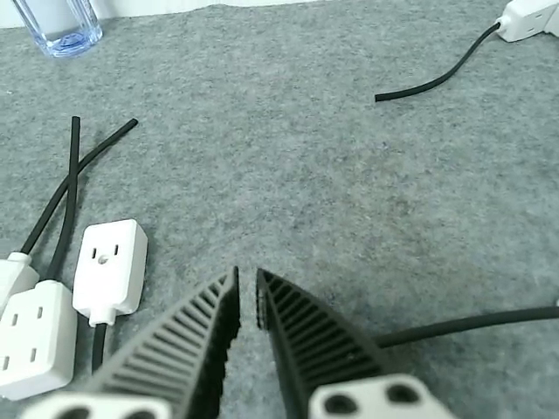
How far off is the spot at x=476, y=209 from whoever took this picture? About 8.0 inches.
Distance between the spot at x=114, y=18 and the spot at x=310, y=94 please About 8.8 inches.
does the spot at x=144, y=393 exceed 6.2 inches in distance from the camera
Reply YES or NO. NO.
